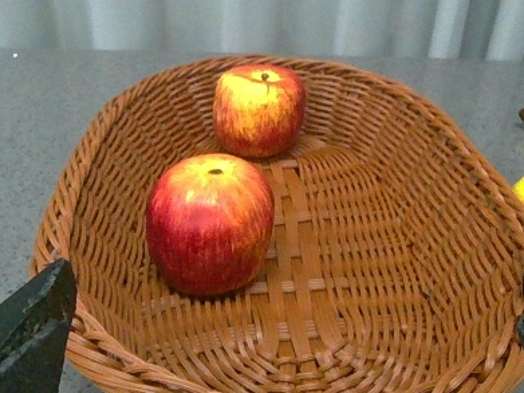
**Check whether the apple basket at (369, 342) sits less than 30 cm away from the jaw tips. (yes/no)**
yes

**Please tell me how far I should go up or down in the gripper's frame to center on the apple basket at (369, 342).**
14.0 cm down

